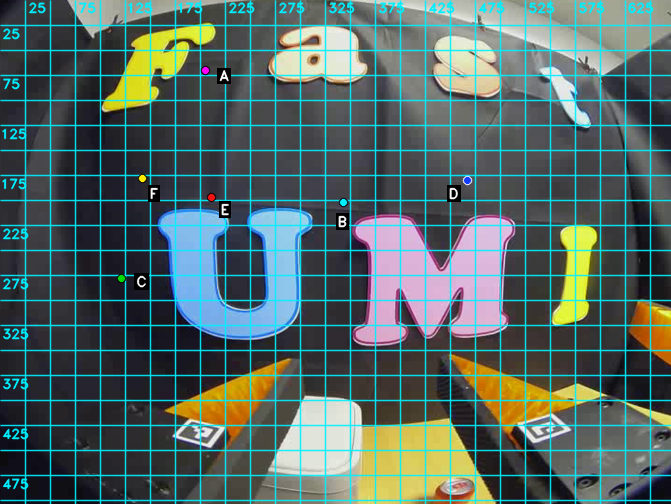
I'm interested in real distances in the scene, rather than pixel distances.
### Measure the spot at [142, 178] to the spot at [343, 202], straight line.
47.7 cm

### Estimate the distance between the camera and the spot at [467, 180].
56.8 cm

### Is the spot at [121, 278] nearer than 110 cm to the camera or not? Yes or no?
yes

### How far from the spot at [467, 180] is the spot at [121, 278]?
84.9 cm

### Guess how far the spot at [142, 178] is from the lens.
56.9 cm

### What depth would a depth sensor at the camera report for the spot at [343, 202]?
58.2 cm

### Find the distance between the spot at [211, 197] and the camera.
57.5 cm

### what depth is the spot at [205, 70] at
55.9 cm

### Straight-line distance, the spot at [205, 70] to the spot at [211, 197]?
38.3 cm

